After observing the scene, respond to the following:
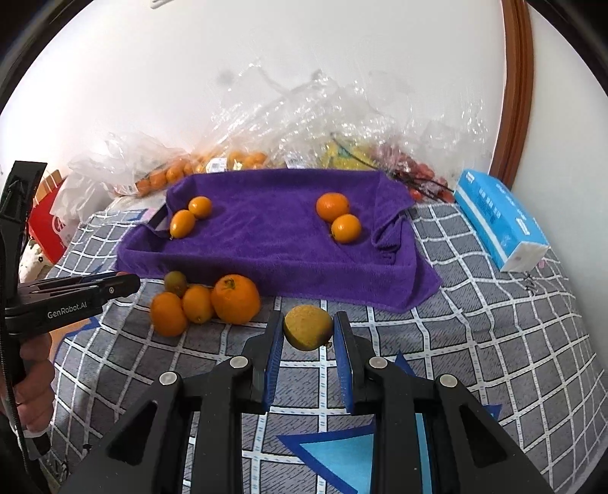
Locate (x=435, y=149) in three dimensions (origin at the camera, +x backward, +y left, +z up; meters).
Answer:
(-0.361, -0.240, 0.206)

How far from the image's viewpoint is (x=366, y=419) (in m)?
0.134

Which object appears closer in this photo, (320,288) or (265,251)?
(320,288)

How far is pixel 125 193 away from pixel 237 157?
0.277 m

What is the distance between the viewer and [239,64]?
341 millimetres

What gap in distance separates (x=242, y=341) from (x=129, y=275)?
4.71 inches

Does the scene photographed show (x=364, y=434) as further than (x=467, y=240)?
No

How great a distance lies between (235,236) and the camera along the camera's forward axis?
282 millimetres

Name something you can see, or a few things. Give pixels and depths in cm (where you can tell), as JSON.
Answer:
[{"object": "blue tissue pack", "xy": [498, 220], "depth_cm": 21.7}, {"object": "purple towel", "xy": [274, 236], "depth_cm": 27.8}, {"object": "yellow-green fruit", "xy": [308, 328], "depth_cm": 10.8}, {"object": "red box", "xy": [49, 224]}]

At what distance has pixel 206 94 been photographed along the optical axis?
38.5cm

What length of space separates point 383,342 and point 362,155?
30.2 cm

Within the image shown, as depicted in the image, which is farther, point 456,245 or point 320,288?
point 456,245

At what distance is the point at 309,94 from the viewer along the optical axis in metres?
0.362

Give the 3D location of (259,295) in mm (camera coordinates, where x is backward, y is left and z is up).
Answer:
(-200, 43, -32)

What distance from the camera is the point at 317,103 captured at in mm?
353

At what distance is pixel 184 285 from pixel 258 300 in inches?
3.38

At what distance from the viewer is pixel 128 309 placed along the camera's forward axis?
0.202 m

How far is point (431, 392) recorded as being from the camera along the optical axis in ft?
0.204
